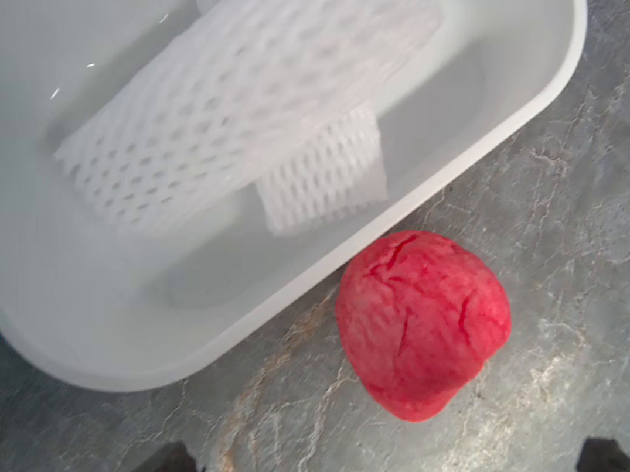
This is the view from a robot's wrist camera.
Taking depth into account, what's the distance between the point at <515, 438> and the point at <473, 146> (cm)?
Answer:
Around 14.7 centimeters, point to point.
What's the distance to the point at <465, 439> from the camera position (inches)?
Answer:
That's 7.6 inches.
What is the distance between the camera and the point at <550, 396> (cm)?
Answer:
Around 19.1 centimeters.
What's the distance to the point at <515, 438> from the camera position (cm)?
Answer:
Roughly 19.1 centimeters from the viewpoint.
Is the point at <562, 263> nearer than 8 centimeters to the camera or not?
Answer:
no
